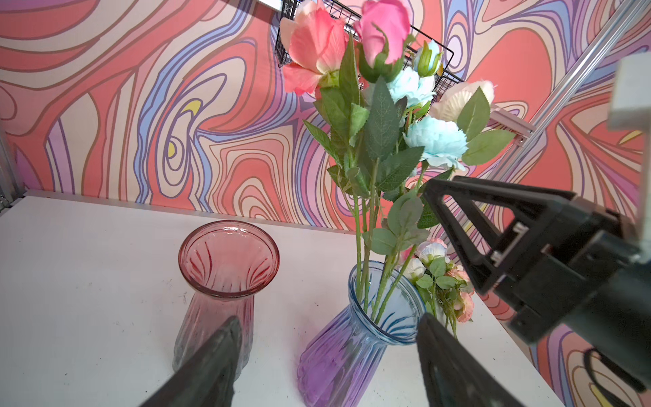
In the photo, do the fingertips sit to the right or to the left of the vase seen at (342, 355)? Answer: Left
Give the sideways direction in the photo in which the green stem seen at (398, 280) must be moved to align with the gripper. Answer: Left
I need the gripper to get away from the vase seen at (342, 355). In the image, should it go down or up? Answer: Up
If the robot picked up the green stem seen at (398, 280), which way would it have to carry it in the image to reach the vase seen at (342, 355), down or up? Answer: Down
